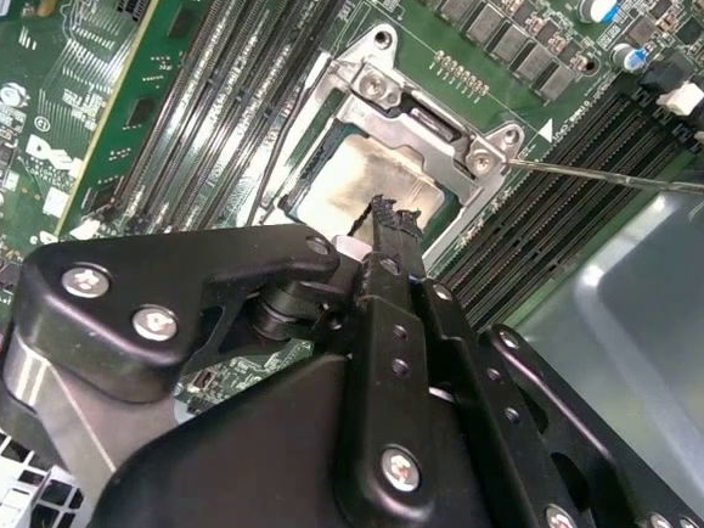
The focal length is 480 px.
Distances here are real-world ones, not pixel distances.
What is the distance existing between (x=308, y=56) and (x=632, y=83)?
0.107 meters

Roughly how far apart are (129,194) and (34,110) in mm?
40

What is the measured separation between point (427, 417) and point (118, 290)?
5.0 cm

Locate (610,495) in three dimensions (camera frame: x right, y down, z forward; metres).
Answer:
(0.048, 0.043, 0.088)

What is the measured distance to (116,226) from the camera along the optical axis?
182mm

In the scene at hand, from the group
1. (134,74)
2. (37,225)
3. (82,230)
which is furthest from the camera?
(37,225)

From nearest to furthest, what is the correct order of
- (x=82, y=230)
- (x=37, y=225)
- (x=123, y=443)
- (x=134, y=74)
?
(x=123, y=443) < (x=134, y=74) < (x=82, y=230) < (x=37, y=225)

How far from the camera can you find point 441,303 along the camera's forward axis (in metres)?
0.123

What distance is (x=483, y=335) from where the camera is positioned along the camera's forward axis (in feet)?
0.396

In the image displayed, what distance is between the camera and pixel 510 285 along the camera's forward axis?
20.0cm

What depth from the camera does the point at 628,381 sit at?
159 millimetres

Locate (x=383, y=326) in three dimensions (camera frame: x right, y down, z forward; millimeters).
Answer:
(6, 12, 92)

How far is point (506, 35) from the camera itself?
147 mm

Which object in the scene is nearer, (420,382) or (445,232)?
(420,382)

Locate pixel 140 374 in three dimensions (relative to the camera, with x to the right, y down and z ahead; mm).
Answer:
(-28, 15, 65)

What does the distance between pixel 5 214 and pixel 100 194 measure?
5.8 centimetres

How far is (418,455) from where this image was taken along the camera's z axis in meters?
0.066

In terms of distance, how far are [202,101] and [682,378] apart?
175 mm

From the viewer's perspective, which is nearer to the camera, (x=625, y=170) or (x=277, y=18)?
(x=277, y=18)

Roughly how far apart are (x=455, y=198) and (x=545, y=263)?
51mm

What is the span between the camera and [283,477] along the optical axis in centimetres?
6.1

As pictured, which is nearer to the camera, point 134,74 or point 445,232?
point 134,74

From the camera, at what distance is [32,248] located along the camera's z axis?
192mm
